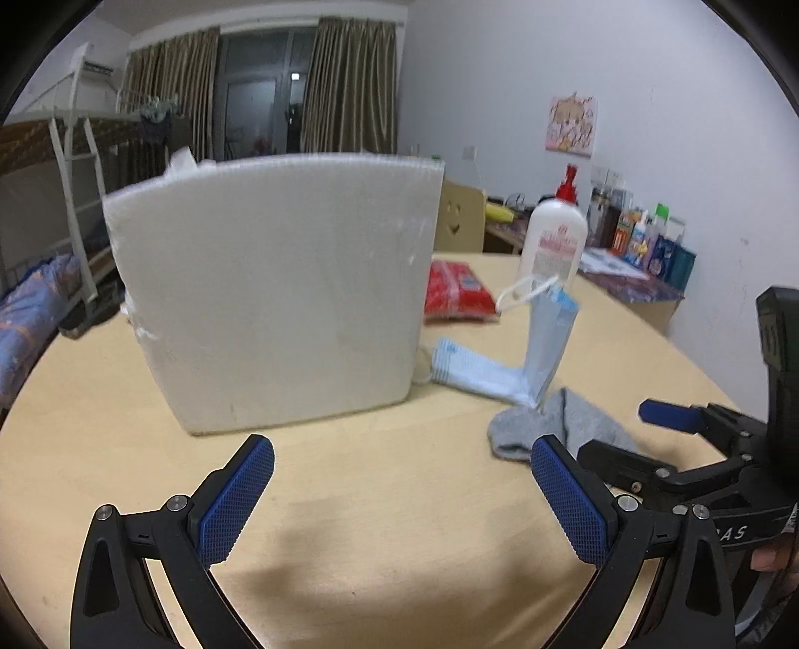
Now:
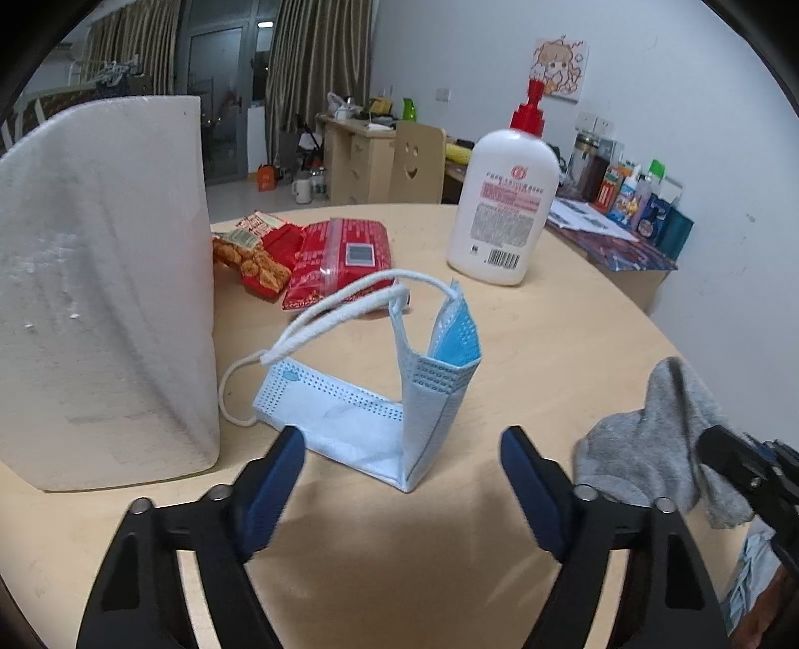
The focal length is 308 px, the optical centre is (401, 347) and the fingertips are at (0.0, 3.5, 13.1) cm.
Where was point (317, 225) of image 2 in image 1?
[430, 264]
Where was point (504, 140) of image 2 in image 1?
[552, 207]
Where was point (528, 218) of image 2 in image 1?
[568, 262]
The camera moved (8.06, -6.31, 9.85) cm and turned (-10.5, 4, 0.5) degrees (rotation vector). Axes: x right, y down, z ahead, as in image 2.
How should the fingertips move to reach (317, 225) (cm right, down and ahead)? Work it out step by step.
Same point in image 1: (430, 264)
Lens distortion: too large to triangulate
Depth: about 25.5 cm
Right of the camera: about -7.6 cm
Down from the camera: about -11.0 cm
From the fingertips = (right, down, depth) - fingertips = (-7.6, -11.0, 25.5) - (0.0, 3.5, 13.1) = (-7.6, -14.5, 12.4) cm
Is that point where the fingertips would close? no
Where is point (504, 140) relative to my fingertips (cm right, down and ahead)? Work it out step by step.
Same point in image 1: (552, 207)
Lens distortion: too large to triangulate
Depth: about 19.2 cm
Right of the camera: about 8.1 cm
Down from the camera: about -16.4 cm
From the fingertips = (right, down, depth) - fingertips = (8.1, -16.4, 19.2) - (0.0, 3.5, 13.1) = (8.1, -19.9, 6.1) cm
Is that point where the fingertips would close? no
